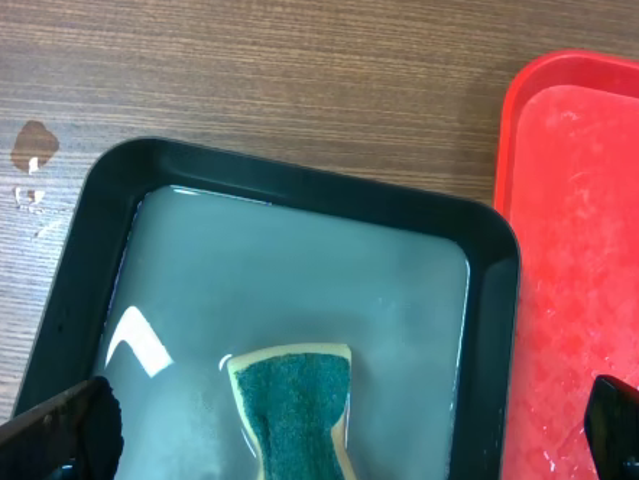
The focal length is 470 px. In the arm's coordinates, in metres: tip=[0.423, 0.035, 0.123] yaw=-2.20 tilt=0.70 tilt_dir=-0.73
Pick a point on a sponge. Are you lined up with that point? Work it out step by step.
Sponge: pixel (295, 418)
Spot straight below the gripper: (328, 375)
Error right in the picture ≈ -0.013 m
Error up in the picture ≈ -0.017 m
Picture right, in the arm's axes = (cos(yaw), sin(yaw)) = (cos(-2.20), sin(-2.20)) = (-0.589, -0.808)
Picture up, in the arm's axes = (-sin(yaw), cos(yaw)) = (0.808, -0.589)
Move = error right × picture right + error up × picture up = -0.013 × (-0.589, -0.808) + (-0.017) × (0.808, -0.589) = (-0.006, 0.021) m
Goal = tip + move = (0.423, 0.035) + (-0.006, 0.021) = (0.417, 0.056) m
Length of the move = √((-0.006)² + 0.021²) = 0.022 m
Lined up (within 0.02 m)? 0.022 ≥ 0.02, so no
